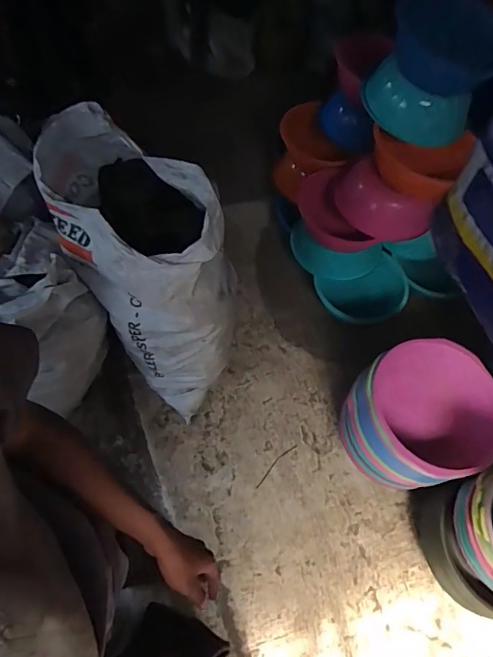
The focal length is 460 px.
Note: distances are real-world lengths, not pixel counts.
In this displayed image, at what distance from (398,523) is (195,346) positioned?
2.888 ft

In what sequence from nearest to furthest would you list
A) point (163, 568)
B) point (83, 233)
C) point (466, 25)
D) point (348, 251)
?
1. point (163, 568)
2. point (83, 233)
3. point (466, 25)
4. point (348, 251)

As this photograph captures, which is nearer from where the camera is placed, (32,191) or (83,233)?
(83,233)

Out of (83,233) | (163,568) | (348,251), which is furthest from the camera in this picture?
(348,251)

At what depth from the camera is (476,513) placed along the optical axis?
3.723 ft

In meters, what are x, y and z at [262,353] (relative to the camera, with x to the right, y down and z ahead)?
(0.057, 0.090, 1.685)

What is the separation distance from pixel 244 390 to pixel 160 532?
3.354ft

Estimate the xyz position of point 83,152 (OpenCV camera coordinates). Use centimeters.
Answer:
(-37.9, -41.2, 107.2)

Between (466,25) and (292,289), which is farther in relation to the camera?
(292,289)

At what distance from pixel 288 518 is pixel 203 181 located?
41.33 inches

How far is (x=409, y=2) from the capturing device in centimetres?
130.1

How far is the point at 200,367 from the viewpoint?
1355 mm

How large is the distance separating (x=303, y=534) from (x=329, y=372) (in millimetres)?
561

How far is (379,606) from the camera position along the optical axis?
53.75 inches

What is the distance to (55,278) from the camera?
104.4 cm

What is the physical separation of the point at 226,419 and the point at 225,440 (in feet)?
0.240

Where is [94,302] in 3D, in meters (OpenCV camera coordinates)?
(-0.386, -0.066, 1.173)

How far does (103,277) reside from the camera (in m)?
1.110

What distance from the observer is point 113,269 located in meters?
0.998

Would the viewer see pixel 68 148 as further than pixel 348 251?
No

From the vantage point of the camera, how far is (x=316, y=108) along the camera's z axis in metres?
1.658

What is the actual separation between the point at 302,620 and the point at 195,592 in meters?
0.877

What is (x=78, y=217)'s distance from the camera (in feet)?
3.309
